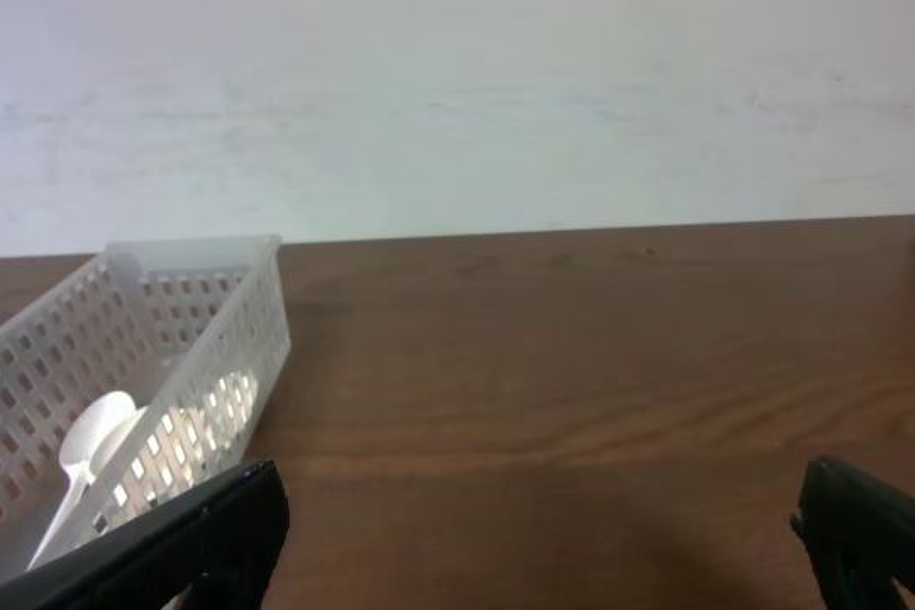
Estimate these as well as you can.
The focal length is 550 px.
Prompt: What's the remaining forward stroke to the white spoon at pixel (114, 407)? (in centimetres)
Response: 21

Prompt: What's the approach distance from the fingertips to the white container at pixel (158, 327)? (in centimetres)
Response: 30

Prompt: Which way, and how far, should the hand shift sideways to be centered on the white spoon at pixel (114, 407)? (in centimetres)
Response: left 26

Prompt: Looking at the gripper, is the white container at pixel (158, 327) off to its left or its right?
Response: left

